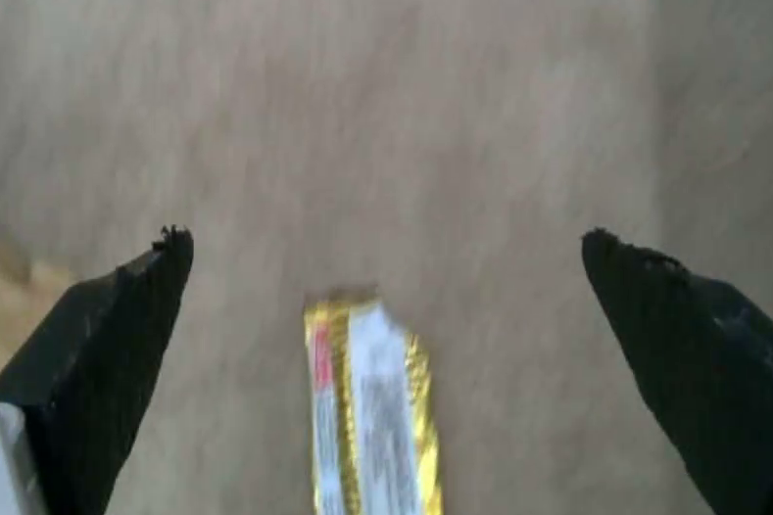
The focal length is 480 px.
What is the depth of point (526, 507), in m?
0.26
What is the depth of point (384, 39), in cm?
36.3
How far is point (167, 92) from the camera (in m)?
0.38
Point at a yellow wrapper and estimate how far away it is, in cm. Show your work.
Pixel: (374, 440)
Endpoints: (312, 433), (432, 423)
Size in the image = sqrt((432 - 312)^2 + (433 - 423)^2) = 120 px
True size ≈ 6.8 cm
Depth = focal length * true size / size in the image = 480 * 6.8 / 120 = 27.2 cm
